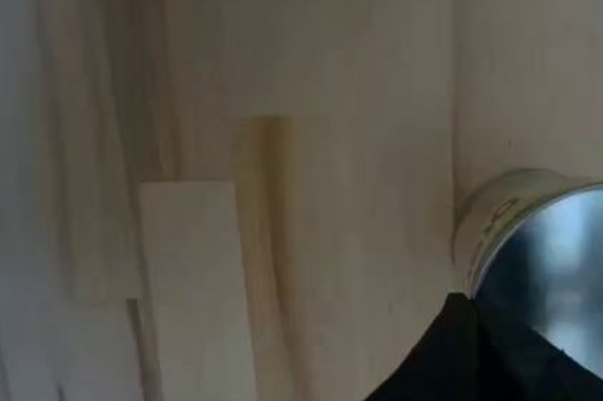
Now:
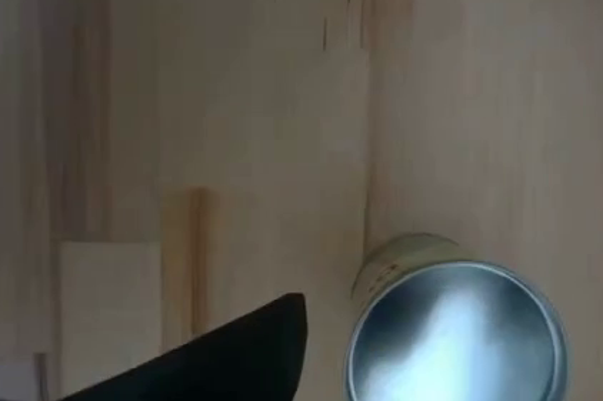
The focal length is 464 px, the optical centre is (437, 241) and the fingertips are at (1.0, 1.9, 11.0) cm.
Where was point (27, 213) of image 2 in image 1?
[103, 154]
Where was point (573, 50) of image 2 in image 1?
out of view
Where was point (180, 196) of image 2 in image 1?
[249, 123]
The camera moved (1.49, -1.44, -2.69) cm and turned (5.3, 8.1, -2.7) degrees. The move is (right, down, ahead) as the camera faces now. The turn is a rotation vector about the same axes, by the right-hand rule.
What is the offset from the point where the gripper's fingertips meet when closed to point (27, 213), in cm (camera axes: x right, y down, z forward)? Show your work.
In image 1: (103, 154)
Lens distortion: small
Without the rotation = (103, 154) rotated by (-5.3, -8.1, 2.7) degrees = (2, 171)
Parallax in y = 171 - 213 = -42 px
Pixels from centre = 171 - 241 = -70 px
Depth = (focal length * move down - pixels from centre * move ahead) / parallax = (464 * (-1.44) - (-70) * (-2.69)) / (-42) = (-668.16 - 188.3) / (-42) = -856.46 / (-42) = 20.4 cm
Right of the camera: about -18.3 cm
Down from the camera: about -1.3 cm
From the fingertips = (right, down, depth) - fingertips = (-18.3, -1.3, 20.4) - (1.0, 1.9, 11.0) = (-19.3, -3.2, 9.4) cm
If I closed now, would that point be between the fingertips? no
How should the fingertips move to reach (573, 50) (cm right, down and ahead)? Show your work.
In image 1: out of view, so can't triangulate
Depth by eye: about 22.9 cm
Right of the camera = (x - centre x) * depth / focal length = (573 - 437) * 22.9 / 464 = 6.7 cm
Down from the camera = (y - centre y) * depth / focal length = (50 - 241) * 22.9 / 464 = -9.4 cm
From the fingertips = (right, down, depth) - fingertips = (6.7, -9.4, 22.9) - (1.0, 1.9, 11.0) = (5.7, -11.3, 11.9) cm
If I closed now, would that point be between the fingertips? no
